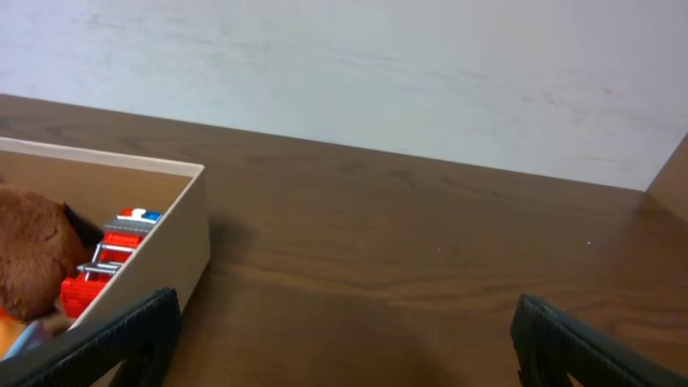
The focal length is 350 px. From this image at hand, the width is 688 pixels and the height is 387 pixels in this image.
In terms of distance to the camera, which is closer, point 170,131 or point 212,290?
point 212,290

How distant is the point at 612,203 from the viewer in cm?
57.2

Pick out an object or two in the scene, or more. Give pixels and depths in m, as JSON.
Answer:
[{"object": "pale wall", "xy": [375, 74], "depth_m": 0.550}, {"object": "box", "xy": [172, 253], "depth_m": 0.239}]

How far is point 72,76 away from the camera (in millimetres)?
573

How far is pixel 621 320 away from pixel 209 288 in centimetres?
39.9

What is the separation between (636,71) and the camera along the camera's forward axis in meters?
0.534

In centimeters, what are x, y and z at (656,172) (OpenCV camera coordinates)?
(56.3, -3.5, 61.6)

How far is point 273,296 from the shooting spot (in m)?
0.311

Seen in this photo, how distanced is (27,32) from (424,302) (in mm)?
704

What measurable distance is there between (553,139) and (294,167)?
44.3 cm

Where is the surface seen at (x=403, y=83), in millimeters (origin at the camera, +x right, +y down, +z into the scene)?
(100, -173, 556)

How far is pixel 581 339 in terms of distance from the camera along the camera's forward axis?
0.222 ft

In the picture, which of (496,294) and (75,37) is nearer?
(496,294)

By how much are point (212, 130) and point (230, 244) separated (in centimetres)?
29.9

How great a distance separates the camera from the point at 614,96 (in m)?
0.553

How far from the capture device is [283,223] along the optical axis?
0.404 meters

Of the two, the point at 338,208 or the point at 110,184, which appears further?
the point at 338,208

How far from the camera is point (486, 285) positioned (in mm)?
360
